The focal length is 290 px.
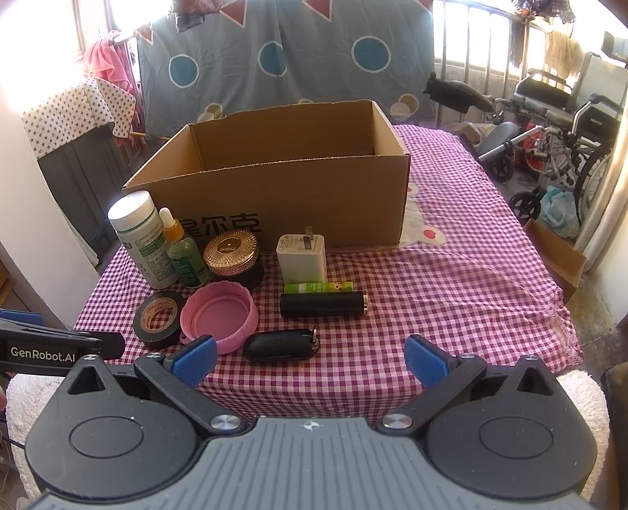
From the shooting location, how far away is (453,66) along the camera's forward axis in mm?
1199

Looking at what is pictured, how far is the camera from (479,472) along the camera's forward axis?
36mm

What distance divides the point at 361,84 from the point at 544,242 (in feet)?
3.852

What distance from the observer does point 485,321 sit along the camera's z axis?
232mm

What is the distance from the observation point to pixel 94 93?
0.793 meters

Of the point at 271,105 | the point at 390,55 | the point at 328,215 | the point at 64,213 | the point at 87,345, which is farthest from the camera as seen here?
the point at 271,105

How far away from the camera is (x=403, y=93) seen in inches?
52.47

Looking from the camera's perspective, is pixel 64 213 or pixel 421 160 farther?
pixel 64 213

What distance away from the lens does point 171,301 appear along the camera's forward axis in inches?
10.59

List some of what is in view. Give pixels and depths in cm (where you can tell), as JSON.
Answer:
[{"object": "pink-checked cloth-covered tabletop", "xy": [452, 297], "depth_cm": 25.5}, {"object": "curtain", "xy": [314, 55], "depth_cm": 122.7}, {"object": "folded wheelchair", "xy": [557, 118]}]

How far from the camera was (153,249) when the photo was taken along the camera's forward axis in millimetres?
265

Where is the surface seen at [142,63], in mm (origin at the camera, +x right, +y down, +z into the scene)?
(-1002, -1206, 1194)

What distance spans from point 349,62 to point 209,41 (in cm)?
77.3

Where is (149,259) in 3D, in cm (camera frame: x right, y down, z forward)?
(-16.6, -0.9, 26.8)

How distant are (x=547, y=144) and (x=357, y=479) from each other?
1231mm

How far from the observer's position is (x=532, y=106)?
0.837m

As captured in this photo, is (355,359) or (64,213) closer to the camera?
(355,359)

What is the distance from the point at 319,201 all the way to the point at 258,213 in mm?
63
